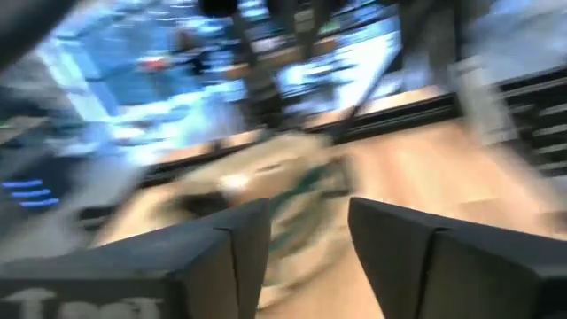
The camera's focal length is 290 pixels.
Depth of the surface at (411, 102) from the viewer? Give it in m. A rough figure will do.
roughly 0.64 m

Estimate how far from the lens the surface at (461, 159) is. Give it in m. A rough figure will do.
roughly 0.45 m

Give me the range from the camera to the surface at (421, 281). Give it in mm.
roughly 61 mm

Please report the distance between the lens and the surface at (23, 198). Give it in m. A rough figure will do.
roughly 2.86 m

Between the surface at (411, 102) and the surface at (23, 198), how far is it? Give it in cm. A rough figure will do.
roughly 371 cm

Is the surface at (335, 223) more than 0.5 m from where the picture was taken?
no

